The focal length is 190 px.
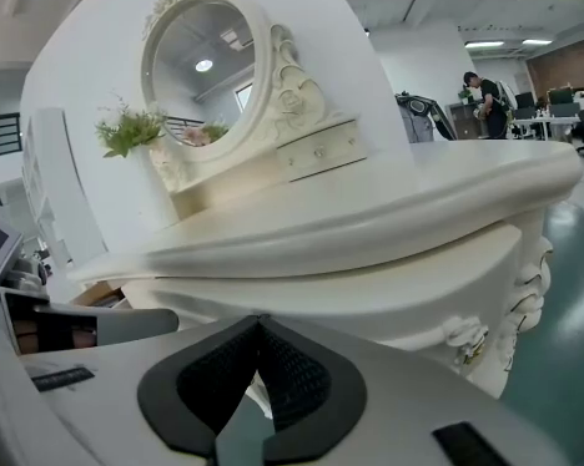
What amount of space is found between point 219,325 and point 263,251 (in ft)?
0.163

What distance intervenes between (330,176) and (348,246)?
0.214m

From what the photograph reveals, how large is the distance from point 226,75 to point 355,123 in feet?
1.450

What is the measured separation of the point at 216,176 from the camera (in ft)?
1.433

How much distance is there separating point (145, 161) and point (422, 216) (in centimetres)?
54.5

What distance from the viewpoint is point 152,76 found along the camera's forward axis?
1.479ft

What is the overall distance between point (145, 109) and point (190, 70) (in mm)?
221

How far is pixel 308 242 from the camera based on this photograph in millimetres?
101

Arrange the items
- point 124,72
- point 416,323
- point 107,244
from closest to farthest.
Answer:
point 416,323, point 124,72, point 107,244

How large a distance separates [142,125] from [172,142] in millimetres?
185

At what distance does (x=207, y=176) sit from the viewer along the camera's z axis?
1.407 feet

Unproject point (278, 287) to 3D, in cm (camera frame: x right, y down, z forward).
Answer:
(-0.8, 3.6, 12.2)

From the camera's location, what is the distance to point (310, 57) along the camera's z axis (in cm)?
36.6

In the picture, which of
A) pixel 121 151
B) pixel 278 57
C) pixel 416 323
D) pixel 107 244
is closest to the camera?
pixel 416 323

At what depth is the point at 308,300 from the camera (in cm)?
11.6

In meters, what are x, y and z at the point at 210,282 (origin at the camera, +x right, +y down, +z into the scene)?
(-0.066, 0.042, 0.144)

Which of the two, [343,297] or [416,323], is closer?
[416,323]

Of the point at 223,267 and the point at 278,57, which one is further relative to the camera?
the point at 278,57

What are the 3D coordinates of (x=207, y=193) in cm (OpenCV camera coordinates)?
(-25.6, -12.0, 52.9)

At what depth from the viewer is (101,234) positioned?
34.44 inches

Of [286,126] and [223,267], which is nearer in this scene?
[223,267]

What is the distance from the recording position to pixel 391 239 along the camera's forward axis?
9.0 cm

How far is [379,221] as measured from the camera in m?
0.090
